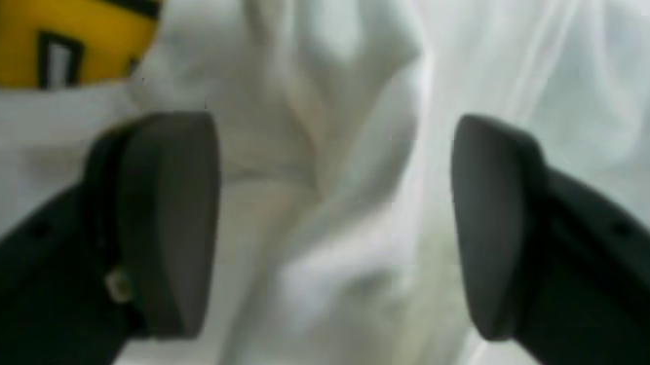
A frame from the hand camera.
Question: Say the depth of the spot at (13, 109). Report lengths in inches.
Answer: 5.8

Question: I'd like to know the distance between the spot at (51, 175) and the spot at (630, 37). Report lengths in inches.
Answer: 7.1

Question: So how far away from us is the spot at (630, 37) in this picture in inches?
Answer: 6.8

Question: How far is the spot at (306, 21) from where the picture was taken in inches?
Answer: 5.4

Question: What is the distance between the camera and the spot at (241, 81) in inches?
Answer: 5.6

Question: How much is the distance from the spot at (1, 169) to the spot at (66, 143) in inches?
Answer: 0.7

